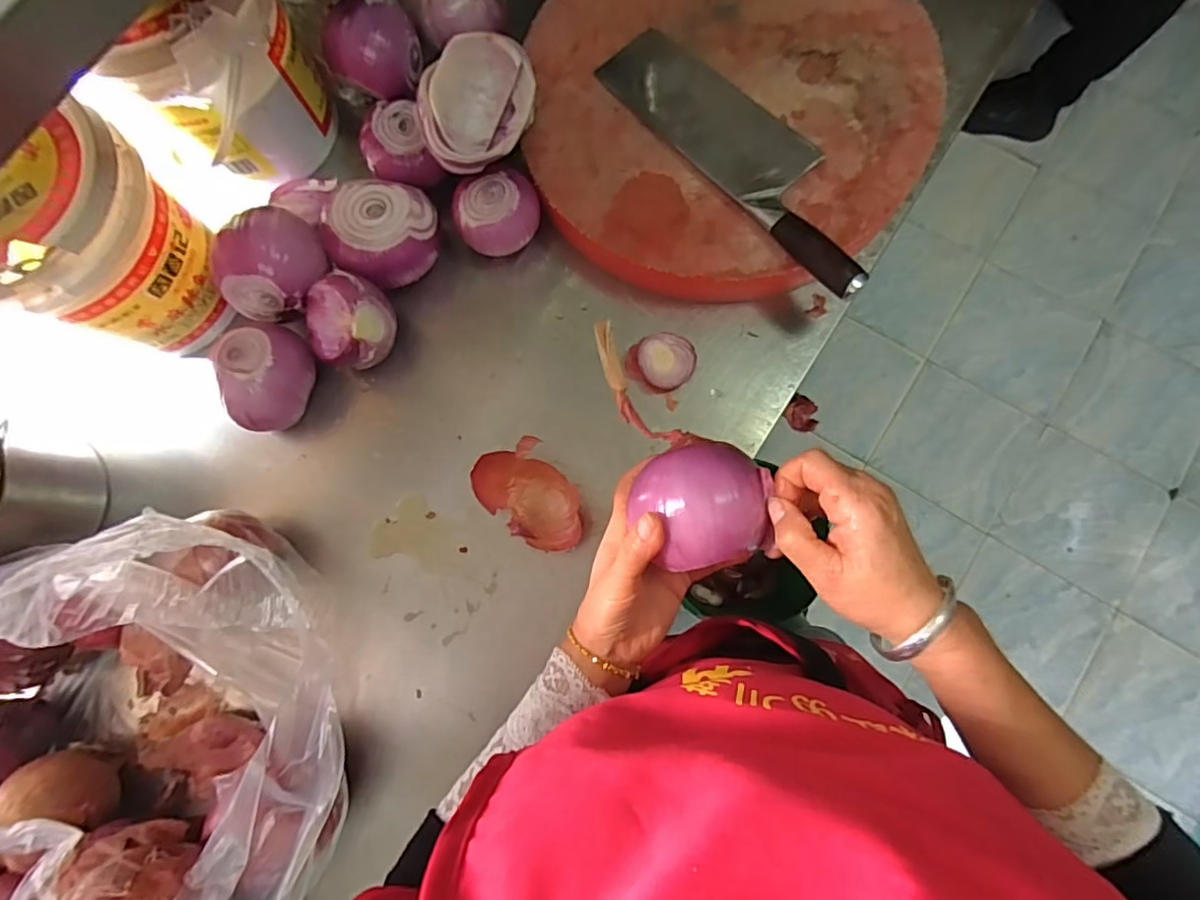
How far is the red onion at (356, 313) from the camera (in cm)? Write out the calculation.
Edge pixels: (350, 273), (350, 369)
True size: about 9.5 cm
Size in pixels = 369 - 273 = 96 px
Focal length: about 570 px
Depth = focal length * true size / size in pixels = 570 * 9.5 / 96 = 56.4 cm
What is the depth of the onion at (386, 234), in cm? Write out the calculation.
Edge pixels: (319, 230), (438, 230)
True size: about 12.1 cm
Size in pixels = 438 - 319 = 119 px
Depth = focal length * true size / size in pixels = 570 * 12.1 / 119 = 58.0 cm
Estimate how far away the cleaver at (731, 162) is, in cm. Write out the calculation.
Edge pixels: (617, 51), (868, 276)
True size: about 31.7 cm
Size in pixels = sqrt((868 - 617)^2 + (276 - 51)^2) = 337 px
Depth = focal length * true size / size in pixels = 570 * 31.7 / 337 = 53.6 cm
